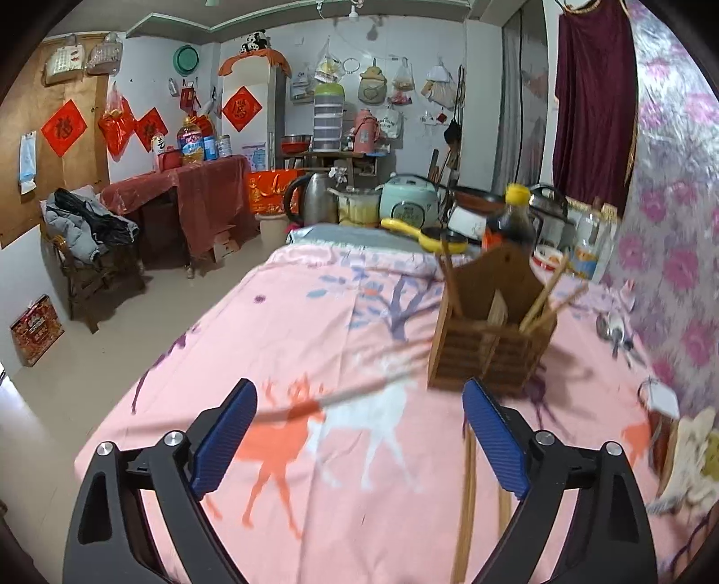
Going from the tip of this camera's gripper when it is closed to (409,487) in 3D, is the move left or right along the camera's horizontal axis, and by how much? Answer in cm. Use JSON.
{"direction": "right", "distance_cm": 5.1}

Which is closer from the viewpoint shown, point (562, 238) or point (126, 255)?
point (562, 238)

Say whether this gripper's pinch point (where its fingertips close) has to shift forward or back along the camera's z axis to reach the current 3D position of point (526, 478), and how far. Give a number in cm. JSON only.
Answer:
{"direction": "back", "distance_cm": 7.4}

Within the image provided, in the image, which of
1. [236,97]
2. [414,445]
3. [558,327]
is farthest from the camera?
[236,97]

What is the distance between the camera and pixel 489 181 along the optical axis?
6.554 ft

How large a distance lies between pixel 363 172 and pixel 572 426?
2176 millimetres

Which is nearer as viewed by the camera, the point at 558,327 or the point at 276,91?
the point at 558,327

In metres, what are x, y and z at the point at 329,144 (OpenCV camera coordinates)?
(-0.255, -1.288, 1.929)

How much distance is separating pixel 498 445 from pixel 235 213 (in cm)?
220.0

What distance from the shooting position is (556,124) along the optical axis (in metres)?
0.811

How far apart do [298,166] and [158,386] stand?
2.220 m

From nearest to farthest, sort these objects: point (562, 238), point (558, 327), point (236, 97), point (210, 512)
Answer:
point (210, 512), point (558, 327), point (562, 238), point (236, 97)

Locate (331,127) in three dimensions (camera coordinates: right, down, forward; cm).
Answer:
(-23.5, -140.9, 184.8)

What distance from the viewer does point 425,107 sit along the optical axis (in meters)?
1.909

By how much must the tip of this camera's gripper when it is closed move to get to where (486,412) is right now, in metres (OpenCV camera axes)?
(0.049, 0.006, -0.037)

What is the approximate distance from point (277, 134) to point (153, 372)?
2441 millimetres

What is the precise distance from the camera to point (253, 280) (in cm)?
58.8

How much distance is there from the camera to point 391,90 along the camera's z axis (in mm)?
1868

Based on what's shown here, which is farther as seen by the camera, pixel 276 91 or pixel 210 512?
pixel 276 91

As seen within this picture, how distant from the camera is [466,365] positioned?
334 millimetres

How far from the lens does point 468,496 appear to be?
228 millimetres

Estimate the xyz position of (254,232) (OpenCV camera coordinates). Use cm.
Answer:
(-94.2, -64.5, 226.0)

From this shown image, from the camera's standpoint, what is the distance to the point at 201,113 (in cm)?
196.7

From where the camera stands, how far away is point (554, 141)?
0.862 meters

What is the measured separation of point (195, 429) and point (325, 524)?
218mm

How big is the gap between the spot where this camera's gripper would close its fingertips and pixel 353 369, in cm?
26.0

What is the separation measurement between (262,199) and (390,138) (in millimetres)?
1195
